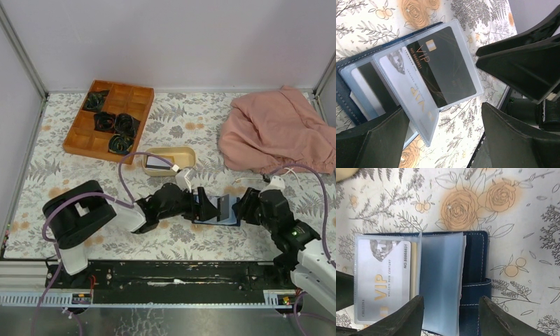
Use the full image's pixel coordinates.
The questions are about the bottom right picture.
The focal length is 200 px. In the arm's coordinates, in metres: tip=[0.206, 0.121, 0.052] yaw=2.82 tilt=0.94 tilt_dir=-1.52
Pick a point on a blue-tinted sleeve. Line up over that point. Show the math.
Blue-tinted sleeve: at (441, 280)
Going straight down, the gripper lands at: (469, 295)
Gap right in the image ~ -0.025 m
Gap up in the image ~ 0.013 m
Image right, in the arm's axes = (cos(yaw), sin(yaw)) = (cos(2.82), sin(2.82)) = (-0.949, 0.316)
Image up, in the arm's axes = (-sin(yaw), cos(yaw)) = (-0.316, -0.949)
Move = gap right * image right + gap up * image up = -0.025 * (-0.949, 0.316) + 0.013 * (-0.316, -0.949) = (0.020, -0.020) m
Target = tip + move = (0.206, 0.121) + (0.020, -0.020) = (0.226, 0.101) m
Length of the move = sqrt(0.020**2 + (-0.020)**2) = 0.028 m
Lined up to begin with (within 0.02 m)? 0.028 >= 0.02, so no
